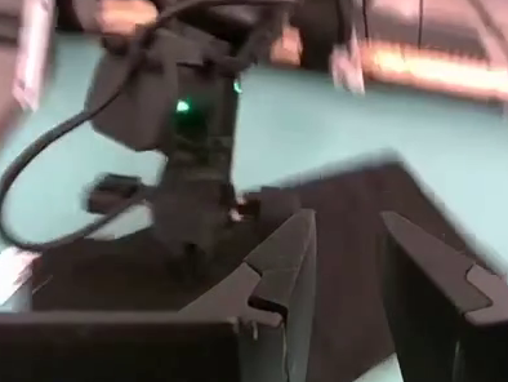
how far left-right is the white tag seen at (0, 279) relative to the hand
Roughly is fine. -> 11 in to the left
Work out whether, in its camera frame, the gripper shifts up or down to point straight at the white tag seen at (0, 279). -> Down
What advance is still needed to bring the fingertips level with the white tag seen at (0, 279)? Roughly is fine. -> 8 in
